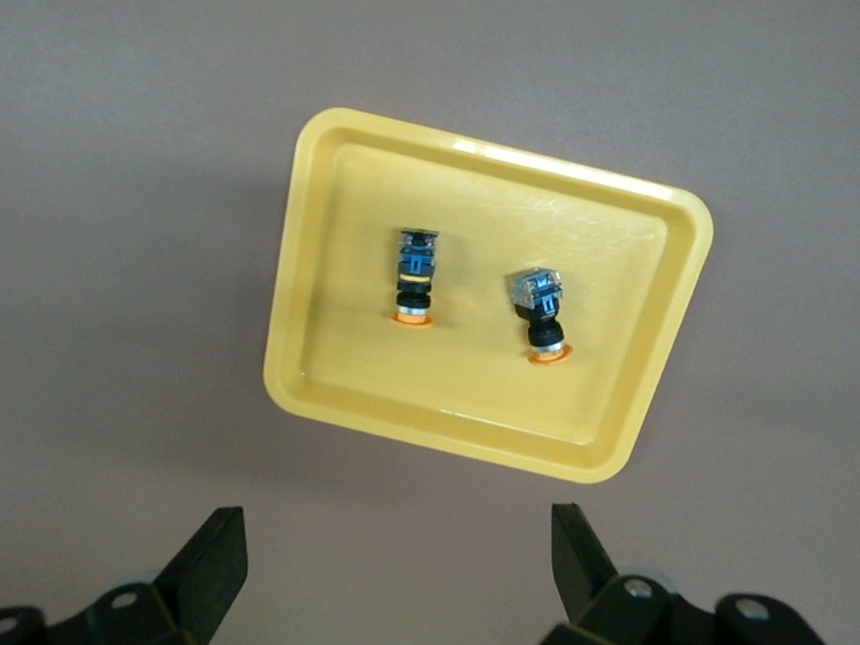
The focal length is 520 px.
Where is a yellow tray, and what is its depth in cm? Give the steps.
Location: (452, 386)
Edges: (281, 251), (670, 346)
Span in pixels = sqrt((670 - 281)^2 + (346 - 251)^2) = 400 px
Actual span: about 33.1 cm
Depth = focal length * actual span / span in pixels = 520 * 33.1 / 400 = 43.0 cm
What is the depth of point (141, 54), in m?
0.42
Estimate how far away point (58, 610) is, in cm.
58.4
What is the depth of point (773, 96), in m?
0.39
